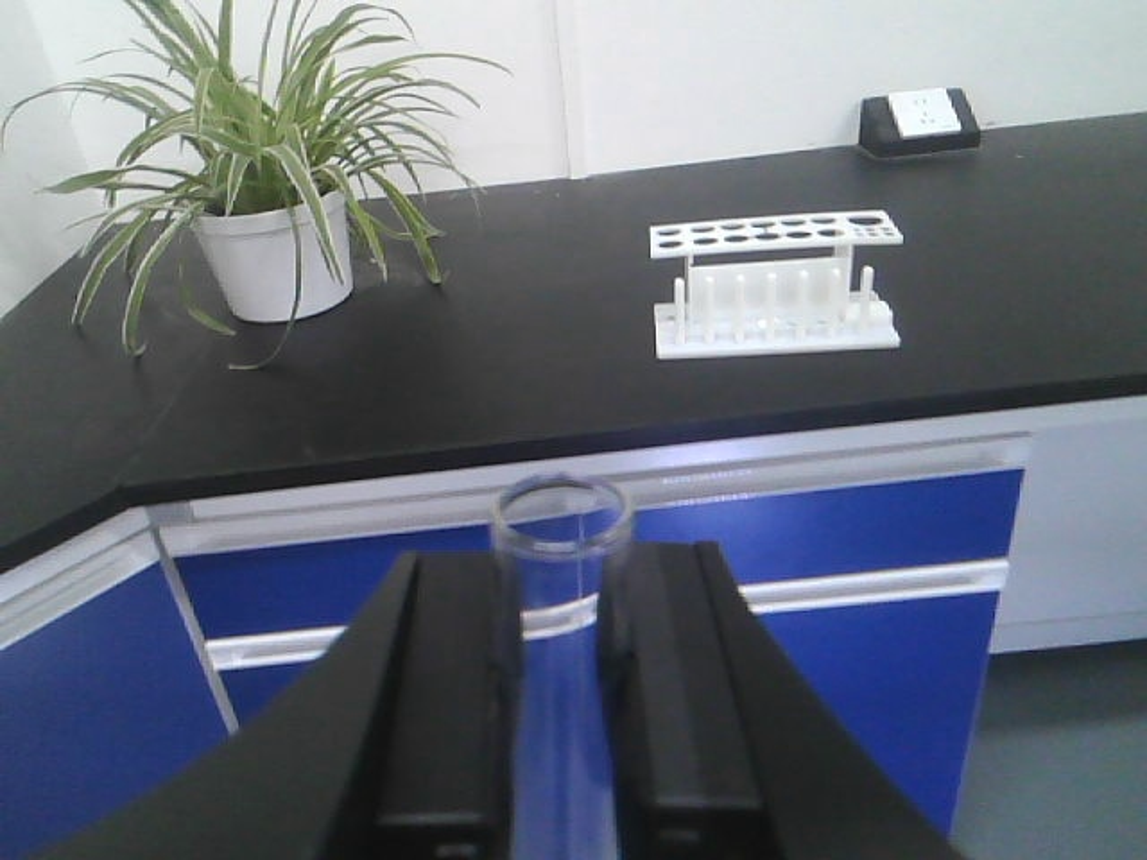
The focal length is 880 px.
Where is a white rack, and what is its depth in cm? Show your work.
Pixel: (794, 303)
Edges: (775, 218), (781, 352)
Size in pixels = √((781 − 775)² + (352 − 218)²) = 134 px
True size ≈ 12.7 cm
Distance = focal length × true size ÷ size in pixels = 880 × 12.7 ÷ 134 = 83.4 cm
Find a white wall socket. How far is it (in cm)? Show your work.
Pixel: (922, 111)
Edges: (893, 116), (954, 109)
Size in pixels = √((954 − 893)² + (116 − 109)²) = 61 px
True size ≈ 8.7 cm
Distance = focal length × true size ÷ size in pixels = 880 × 8.7 ÷ 61 = 125.5 cm
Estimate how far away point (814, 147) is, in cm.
136.0
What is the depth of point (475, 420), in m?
0.763
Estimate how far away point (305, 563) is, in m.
0.819
